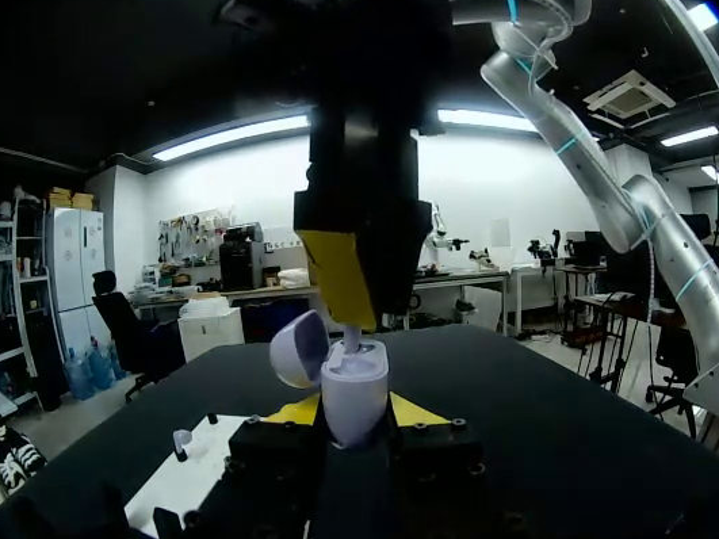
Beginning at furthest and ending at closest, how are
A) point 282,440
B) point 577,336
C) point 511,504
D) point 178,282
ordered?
1. point 178,282
2. point 577,336
3. point 511,504
4. point 282,440

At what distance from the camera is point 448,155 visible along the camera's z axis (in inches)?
123.93

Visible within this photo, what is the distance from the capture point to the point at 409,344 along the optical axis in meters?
0.570

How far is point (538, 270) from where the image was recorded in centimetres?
250.8

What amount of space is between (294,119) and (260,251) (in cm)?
140.2

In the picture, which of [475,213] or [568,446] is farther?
[475,213]

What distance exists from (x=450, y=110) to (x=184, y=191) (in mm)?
3325

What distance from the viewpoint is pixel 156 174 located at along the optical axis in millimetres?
3114

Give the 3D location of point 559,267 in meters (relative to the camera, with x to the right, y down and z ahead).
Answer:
(1.922, -0.052, 2.261)

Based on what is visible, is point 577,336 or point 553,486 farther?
point 577,336

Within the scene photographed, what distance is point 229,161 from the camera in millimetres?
3123

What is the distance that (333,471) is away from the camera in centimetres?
20.9

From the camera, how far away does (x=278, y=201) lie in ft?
10.189

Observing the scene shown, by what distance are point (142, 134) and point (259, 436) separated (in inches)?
162.82

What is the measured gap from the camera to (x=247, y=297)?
8.311 ft

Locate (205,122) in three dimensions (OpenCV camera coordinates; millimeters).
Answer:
(-1791, -1753, 2675)

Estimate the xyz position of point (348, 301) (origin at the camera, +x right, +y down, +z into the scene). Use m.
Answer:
(-0.004, 0.011, 0.095)

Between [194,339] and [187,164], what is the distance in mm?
2496

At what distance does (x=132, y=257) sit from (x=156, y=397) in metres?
3.545

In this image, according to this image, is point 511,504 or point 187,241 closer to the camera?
point 511,504

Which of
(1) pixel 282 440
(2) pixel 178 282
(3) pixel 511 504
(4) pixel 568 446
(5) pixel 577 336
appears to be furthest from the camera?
(2) pixel 178 282

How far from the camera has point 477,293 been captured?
9.616ft

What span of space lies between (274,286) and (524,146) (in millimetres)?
3605
